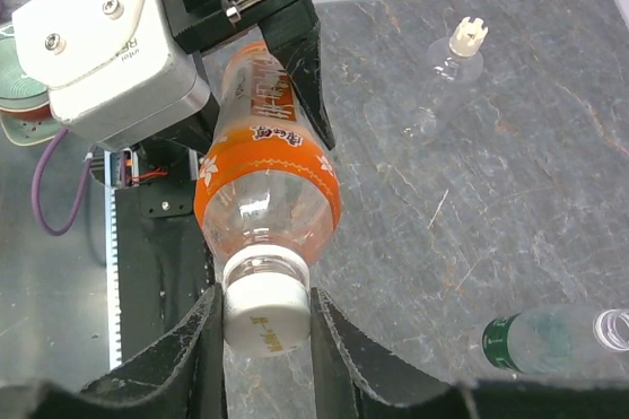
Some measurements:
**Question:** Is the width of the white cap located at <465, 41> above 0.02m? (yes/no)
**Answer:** Yes.

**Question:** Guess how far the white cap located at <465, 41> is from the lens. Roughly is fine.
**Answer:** 48cm.

